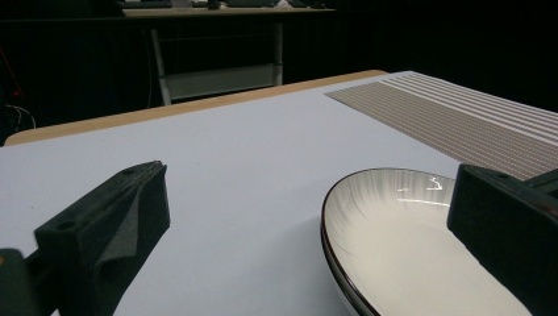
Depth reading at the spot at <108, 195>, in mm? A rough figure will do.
66mm
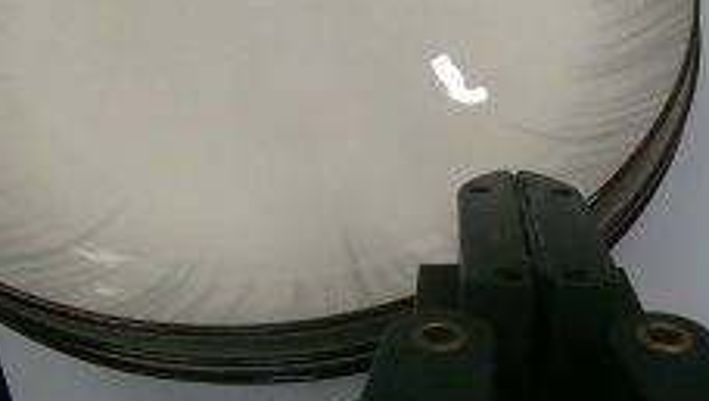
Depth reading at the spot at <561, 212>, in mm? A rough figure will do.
92mm
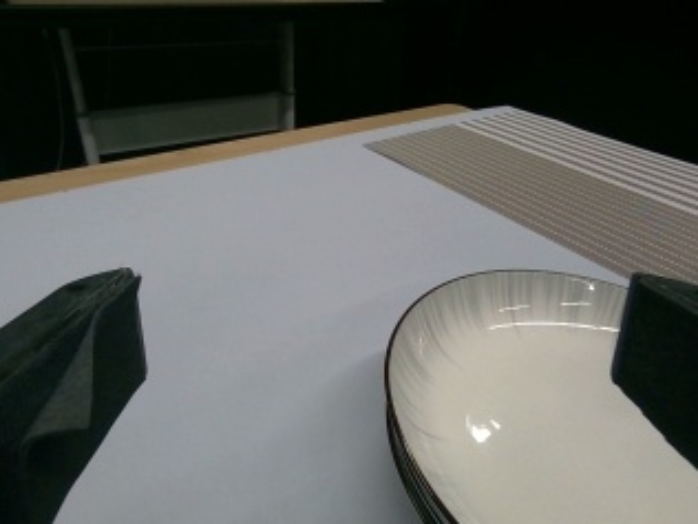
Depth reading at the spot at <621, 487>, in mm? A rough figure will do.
201mm
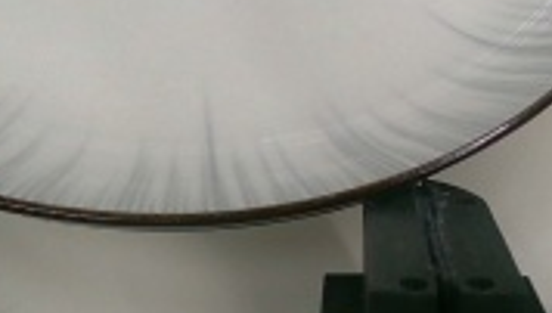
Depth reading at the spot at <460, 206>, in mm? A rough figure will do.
96mm
